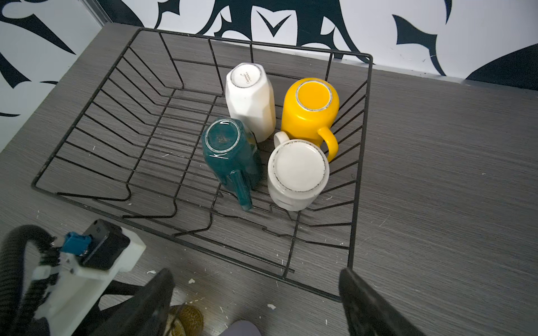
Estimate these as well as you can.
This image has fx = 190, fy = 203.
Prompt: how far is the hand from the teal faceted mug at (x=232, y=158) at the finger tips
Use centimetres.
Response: about 16.1cm

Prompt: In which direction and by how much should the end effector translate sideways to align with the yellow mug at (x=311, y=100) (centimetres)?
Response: right by 8.0cm

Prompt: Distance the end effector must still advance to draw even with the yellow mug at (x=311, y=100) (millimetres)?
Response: about 216mm

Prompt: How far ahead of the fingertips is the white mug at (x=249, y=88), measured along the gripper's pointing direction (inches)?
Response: about 8.9in

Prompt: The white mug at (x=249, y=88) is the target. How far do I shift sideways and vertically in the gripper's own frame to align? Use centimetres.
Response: left by 0.7cm and up by 6.4cm

